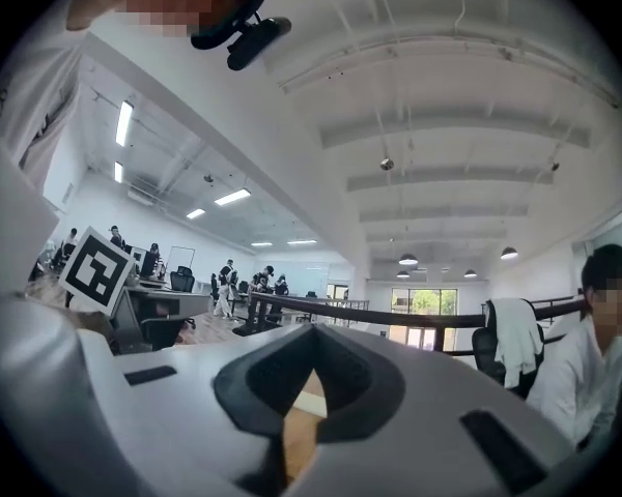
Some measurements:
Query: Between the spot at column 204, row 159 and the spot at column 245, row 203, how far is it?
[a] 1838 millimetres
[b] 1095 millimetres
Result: [a] 1838 millimetres
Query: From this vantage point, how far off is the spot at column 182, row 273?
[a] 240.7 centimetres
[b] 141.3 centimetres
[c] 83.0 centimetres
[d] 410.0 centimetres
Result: [a] 240.7 centimetres
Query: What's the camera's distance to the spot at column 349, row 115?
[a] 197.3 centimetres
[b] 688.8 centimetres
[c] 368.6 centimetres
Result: [a] 197.3 centimetres
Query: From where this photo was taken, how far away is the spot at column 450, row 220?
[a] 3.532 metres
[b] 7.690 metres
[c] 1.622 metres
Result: [a] 3.532 metres
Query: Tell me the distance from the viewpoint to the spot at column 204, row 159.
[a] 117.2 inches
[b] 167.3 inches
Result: [a] 117.2 inches
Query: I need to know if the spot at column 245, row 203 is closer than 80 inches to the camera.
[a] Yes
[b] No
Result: [b] No
